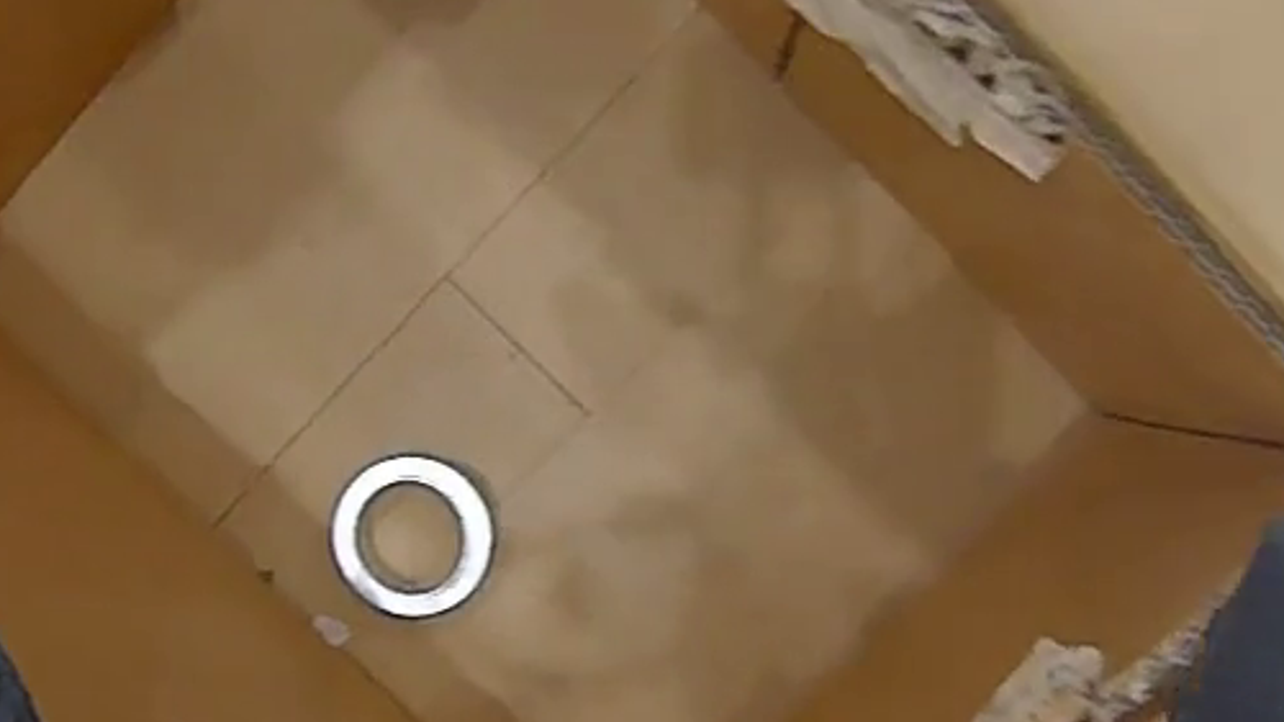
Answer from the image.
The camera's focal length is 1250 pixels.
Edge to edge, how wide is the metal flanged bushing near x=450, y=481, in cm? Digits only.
5.2

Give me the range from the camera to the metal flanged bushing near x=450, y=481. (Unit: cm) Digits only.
39.0

